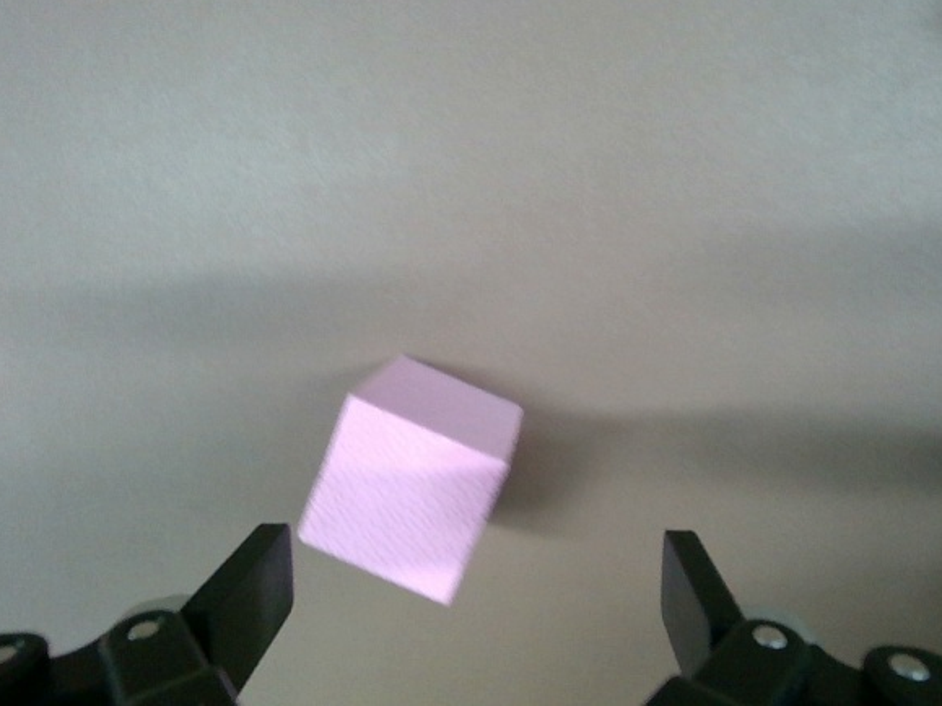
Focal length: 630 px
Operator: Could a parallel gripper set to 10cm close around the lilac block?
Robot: Yes.
